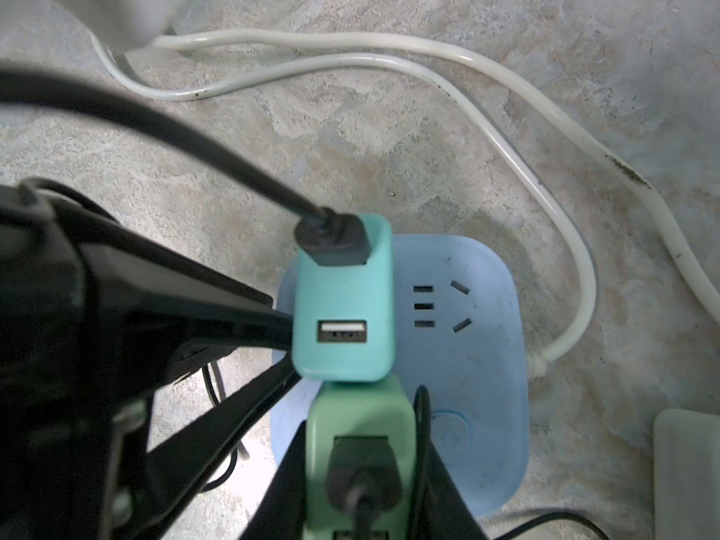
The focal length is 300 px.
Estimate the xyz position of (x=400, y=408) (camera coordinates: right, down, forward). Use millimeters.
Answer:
(9, 30, 71)

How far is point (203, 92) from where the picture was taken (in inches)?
6.67

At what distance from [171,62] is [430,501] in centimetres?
24.5

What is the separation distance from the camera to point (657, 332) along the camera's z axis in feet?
0.44

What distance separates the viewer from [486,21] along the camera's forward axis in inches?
6.84

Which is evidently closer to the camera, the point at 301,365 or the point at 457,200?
the point at 301,365

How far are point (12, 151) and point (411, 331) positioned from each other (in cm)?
26.9

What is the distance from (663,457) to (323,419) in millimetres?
138

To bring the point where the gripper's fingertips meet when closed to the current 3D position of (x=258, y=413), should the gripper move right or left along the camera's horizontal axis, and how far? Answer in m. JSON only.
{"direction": "left", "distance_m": 0.031}

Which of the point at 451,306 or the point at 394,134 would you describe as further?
the point at 394,134

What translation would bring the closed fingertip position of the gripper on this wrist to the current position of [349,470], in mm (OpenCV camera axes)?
(-1, -12, -35)

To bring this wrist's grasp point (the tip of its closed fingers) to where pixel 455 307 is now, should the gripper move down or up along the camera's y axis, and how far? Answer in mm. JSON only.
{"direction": "up", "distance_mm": 36}

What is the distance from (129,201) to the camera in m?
0.17

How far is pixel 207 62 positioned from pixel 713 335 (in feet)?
0.94

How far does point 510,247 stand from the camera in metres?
0.14

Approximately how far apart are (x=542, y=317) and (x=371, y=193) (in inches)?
3.78

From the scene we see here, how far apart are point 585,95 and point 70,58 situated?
1.042ft

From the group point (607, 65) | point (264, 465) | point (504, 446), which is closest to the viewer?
point (504, 446)

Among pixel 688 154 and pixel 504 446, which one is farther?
pixel 688 154

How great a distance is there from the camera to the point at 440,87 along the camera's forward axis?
0.524 feet

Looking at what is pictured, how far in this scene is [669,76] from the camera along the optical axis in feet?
0.52

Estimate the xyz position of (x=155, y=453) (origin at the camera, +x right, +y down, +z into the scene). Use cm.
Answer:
(-5.2, 4.3, 7.6)

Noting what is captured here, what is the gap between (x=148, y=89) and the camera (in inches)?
7.00

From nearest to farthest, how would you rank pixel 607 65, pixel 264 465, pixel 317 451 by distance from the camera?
pixel 317 451 → pixel 264 465 → pixel 607 65

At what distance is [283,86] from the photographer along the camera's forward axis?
16.7 cm

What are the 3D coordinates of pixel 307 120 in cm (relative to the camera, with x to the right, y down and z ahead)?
(-2.9, -7.6, 16.3)

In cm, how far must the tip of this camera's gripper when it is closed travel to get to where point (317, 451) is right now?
3.0
